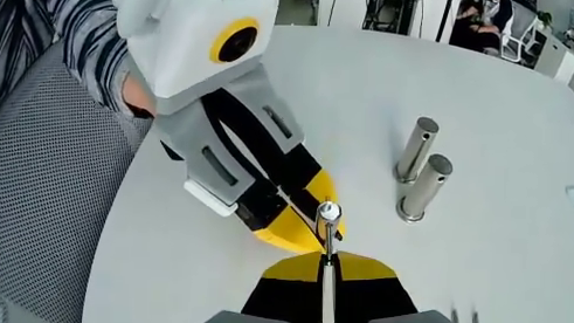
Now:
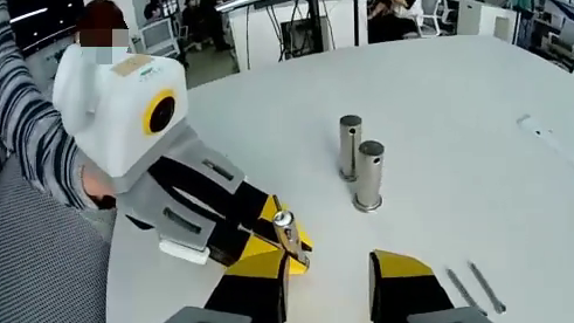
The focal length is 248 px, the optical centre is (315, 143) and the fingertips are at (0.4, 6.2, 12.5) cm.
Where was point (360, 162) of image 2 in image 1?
[424, 172]
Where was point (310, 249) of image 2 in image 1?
[340, 238]
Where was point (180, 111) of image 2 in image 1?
[258, 47]
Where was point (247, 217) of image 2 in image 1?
[291, 183]
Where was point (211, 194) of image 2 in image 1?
[261, 147]
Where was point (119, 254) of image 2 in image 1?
[139, 173]
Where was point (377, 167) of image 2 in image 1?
[437, 185]
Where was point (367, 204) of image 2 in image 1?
[409, 213]
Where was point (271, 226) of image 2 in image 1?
[314, 208]
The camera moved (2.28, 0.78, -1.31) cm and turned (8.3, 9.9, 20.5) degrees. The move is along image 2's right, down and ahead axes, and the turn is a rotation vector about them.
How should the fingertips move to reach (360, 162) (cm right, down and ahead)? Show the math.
Match in image 1: (424, 172)
Lens distortion: too large to triangulate
Depth ≈ 18.9 cm
Right of the camera = (x − centre x) × depth ÷ focal length = (360 − 315) × 18.9 ÷ 248 = 3.4 cm
Down from the camera = (y − centre y) × depth ÷ focal length = (162 − 143) × 18.9 ÷ 248 = 1.4 cm
Offset = (right, down, depth) − fingertips = (3.4, 1.4, 18.9) − (0.4, 6.2, 12.5) = (3.0, -4.8, 6.4) cm
Between the fingers? no
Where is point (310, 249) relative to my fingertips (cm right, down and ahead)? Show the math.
Match in image 1: (340, 238)
Lens distortion: too large to triangulate
Depth ≈ 17.4 cm
Right of the camera ≈ -0.4 cm
Down from the camera ≈ 8.0 cm
Offset = (right, down, depth) − fingertips = (-0.4, 8.0, 17.4) − (0.4, 6.2, 12.5) = (-0.8, 1.8, 4.9) cm
Between the fingers? no
